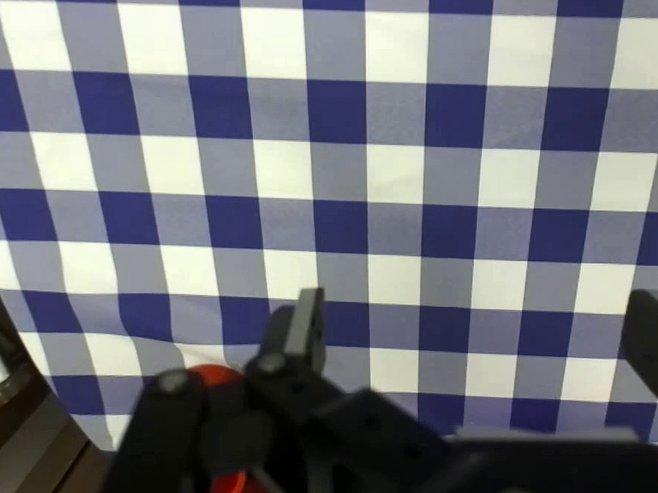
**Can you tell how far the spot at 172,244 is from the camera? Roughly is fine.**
I'd say 43 centimetres.

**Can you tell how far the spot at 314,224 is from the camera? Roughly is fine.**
I'd say 41 centimetres.

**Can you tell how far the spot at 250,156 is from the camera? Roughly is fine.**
I'd say 40 centimetres.

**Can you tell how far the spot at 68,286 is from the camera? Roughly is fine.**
I'd say 46 centimetres.

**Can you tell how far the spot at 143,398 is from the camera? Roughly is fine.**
I'd say 11 centimetres.

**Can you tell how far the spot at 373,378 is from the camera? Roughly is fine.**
I'd say 46 centimetres.

